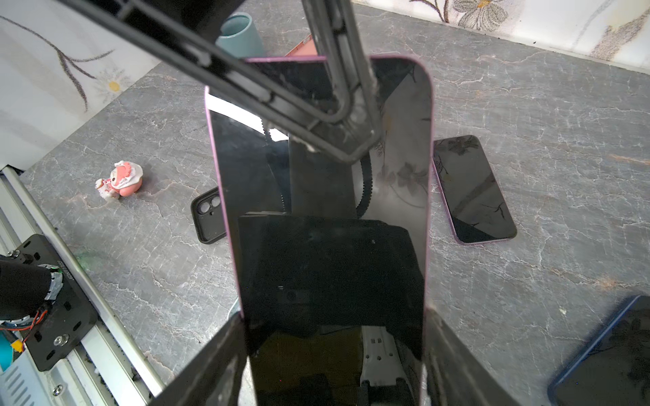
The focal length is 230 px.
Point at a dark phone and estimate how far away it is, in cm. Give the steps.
Location: (477, 207)
Endpoints: (455, 137), (488, 241)
Size in pixels = √((488 - 455)² + (241 - 137)²) = 109 px
True size ≈ 14.4 cm
Depth = focal length · true size / size in pixels = 230 · 14.4 / 109 = 30.4 cm
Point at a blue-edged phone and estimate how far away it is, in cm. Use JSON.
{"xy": [606, 377], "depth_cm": 21.1}
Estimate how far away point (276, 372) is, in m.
0.090
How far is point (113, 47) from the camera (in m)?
0.501
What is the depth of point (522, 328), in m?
0.241
